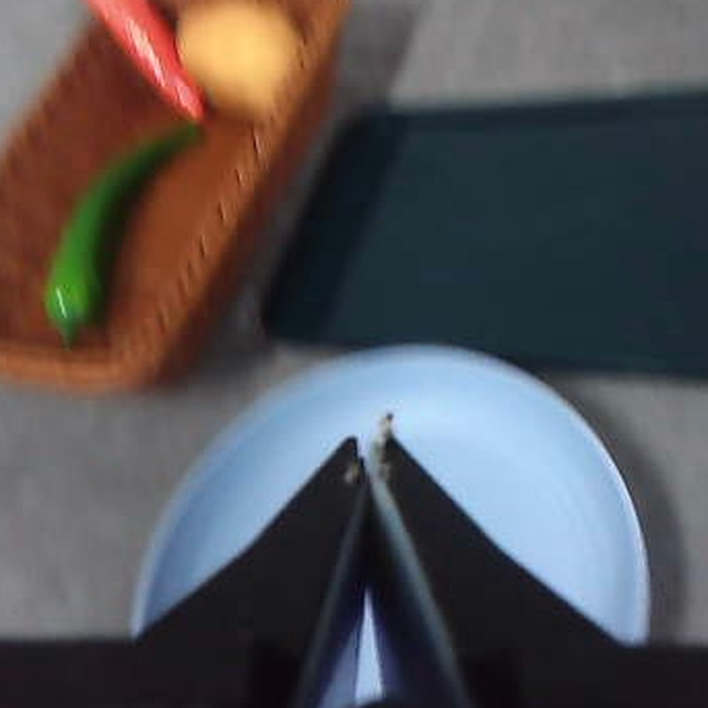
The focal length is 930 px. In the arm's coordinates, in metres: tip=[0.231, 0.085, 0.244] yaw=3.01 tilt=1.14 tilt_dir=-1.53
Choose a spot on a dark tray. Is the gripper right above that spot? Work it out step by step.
Dark tray: at (601, 236)
Spot straight below the gripper: below the image
Error right in the image ≈ 0.036 m
Error up in the image ≈ 0.237 m
Image right, in the arm's axes = (cos(yaw), sin(yaw)) = (cos(3.01), sin(3.01)) = (-0.991, 0.131)
Image up, in the arm's axes = (-sin(yaw), cos(yaw)) = (-0.131, -0.991)
Move = error right × image right + error up × image up = 0.036 × (-0.991, 0.131) + 0.237 × (-0.131, -0.991) = (-0.067, -0.230) m
New position = tip + move = (0.231, 0.085) + (-0.067, -0.230) = (0.164, -0.145) m
Length of the move = √((-0.067)² + (-0.230)²) = 0.240 m
Lined up (within 0.02 m)? 0.240 ≥ 0.02, so no
